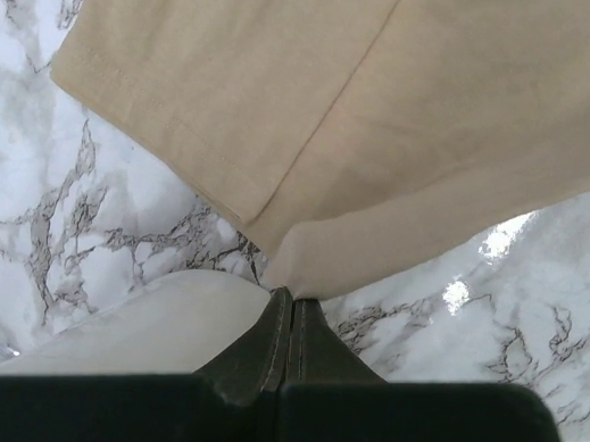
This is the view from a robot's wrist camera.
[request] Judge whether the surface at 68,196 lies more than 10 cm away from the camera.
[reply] Yes.
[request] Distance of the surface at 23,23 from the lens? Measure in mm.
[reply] About 269 mm.
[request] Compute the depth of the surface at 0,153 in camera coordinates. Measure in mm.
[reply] Looks like 298 mm.
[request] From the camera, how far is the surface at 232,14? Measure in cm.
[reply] Roughly 23.8 cm.
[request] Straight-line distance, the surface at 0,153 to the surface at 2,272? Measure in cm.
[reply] Roughly 8.7 cm.
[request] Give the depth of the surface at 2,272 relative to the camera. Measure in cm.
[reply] About 32.6 cm from the camera.
